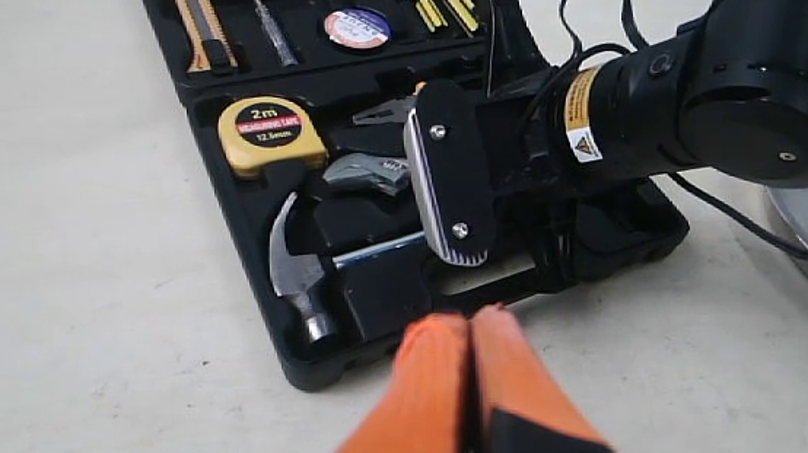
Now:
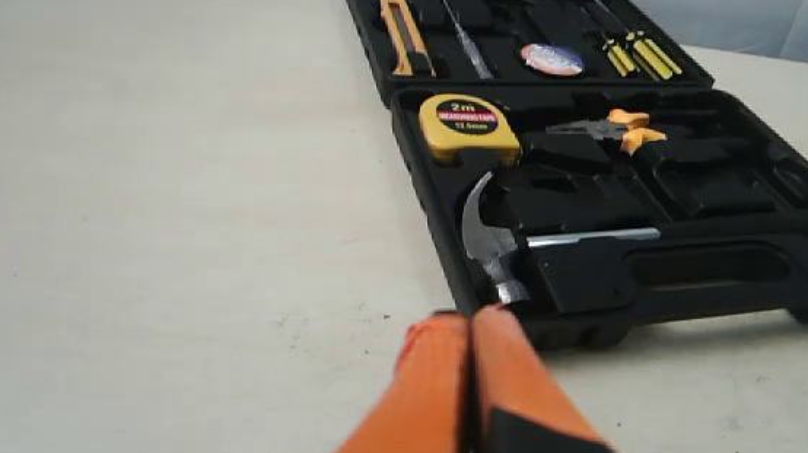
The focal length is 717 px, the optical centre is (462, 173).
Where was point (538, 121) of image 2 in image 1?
[345, 110]
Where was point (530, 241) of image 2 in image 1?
[337, 261]
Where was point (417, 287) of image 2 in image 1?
[235, 324]
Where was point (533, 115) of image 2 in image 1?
[338, 106]
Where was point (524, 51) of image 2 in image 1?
[327, 22]
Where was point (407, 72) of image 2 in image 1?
[205, 66]
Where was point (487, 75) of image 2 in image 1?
[290, 59]
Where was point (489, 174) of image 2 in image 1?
[293, 195]
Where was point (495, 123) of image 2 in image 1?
[298, 126]
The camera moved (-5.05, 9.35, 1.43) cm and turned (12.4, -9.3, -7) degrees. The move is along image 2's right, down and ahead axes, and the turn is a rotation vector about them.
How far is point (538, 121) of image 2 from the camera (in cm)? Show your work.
Match in image 1: (345, 110)
Lens distortion: small
Without the rotation = (345, 110) rotated by (-12.4, 9.3, 7) degrees = (461, 259)
Shift in y = 259 - 121 = 138 px
Pixels from centre = 259 - 173 = 86 px
Depth = (focal length * move down - pixels from centre * move ahead) / shift = (717 * 9.35 - 86 * 1.43) / 138 = (6703.95 - 122.98) / 138 = 6580.97 / 138 = 47.7 cm
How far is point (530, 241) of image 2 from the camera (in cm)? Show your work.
Match in image 1: (337, 261)
Lens distortion: small
Without the rotation = (337, 261) rotated by (-12.4, 9.3, 7) degrees = (432, 413)
Shift in y = 413 - 241 = 172 px
Pixels from centre = 413 - 173 = 240 px
Depth = (focal length * move down - pixels from centre * move ahead) / shift = (717 * 9.35 - 240 * 1.43) / 172 = (6703.95 - 343.2) / 172 = 6360.75 / 172 = 37.0 cm
